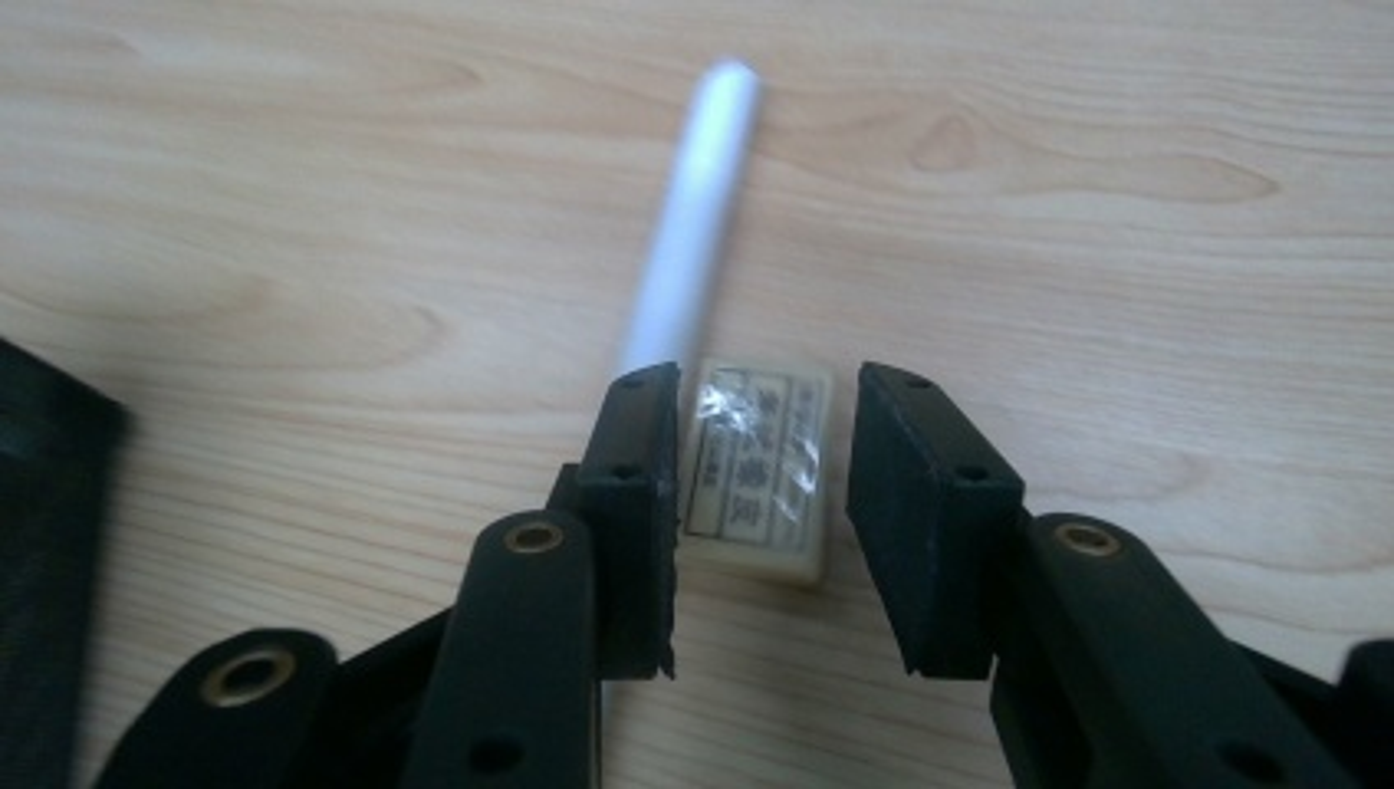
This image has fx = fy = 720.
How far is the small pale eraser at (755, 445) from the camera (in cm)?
11.1
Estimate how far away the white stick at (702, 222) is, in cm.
13.7
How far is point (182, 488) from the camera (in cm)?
13.2
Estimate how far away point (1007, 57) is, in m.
0.148
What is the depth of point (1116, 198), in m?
0.133
